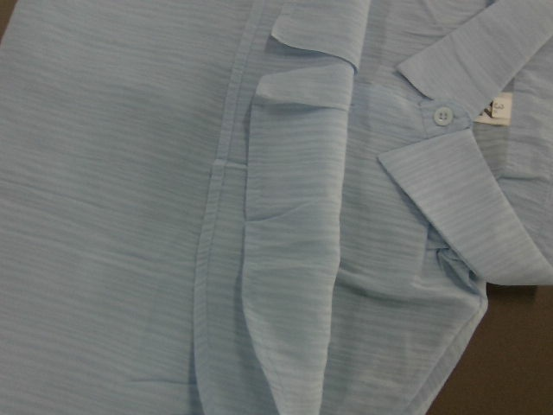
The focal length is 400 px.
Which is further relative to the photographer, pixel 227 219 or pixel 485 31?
pixel 485 31

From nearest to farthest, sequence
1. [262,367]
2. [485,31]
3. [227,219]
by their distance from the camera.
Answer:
1. [262,367]
2. [227,219]
3. [485,31]

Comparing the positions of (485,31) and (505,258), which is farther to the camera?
(485,31)

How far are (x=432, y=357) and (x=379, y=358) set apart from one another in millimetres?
31

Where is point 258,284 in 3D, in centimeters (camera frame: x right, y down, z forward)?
(-1.1, 4.7, 23.8)

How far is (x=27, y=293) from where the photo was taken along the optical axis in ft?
0.78

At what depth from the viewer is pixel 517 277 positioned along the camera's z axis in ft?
0.76

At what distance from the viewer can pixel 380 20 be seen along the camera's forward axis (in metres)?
0.28

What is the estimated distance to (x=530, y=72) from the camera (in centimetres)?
27.0

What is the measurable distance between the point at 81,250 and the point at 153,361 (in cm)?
8.0

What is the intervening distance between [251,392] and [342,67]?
8.32 inches

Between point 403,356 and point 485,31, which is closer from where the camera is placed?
point 403,356

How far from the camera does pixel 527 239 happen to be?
24.0 centimetres

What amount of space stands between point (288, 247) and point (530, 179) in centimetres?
16.1

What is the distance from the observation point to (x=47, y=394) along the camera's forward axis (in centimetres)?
22.5

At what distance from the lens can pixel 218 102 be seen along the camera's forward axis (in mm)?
266

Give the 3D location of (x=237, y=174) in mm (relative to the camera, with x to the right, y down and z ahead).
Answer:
(-26, -20, 256)

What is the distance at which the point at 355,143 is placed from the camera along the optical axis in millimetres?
262

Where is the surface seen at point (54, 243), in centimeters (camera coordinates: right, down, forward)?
(-13.7, 2.3, 24.4)

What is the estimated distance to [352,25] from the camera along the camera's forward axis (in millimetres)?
274

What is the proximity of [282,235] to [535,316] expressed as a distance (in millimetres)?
158

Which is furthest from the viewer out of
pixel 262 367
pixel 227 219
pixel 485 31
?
pixel 485 31

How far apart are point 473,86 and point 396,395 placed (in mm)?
203
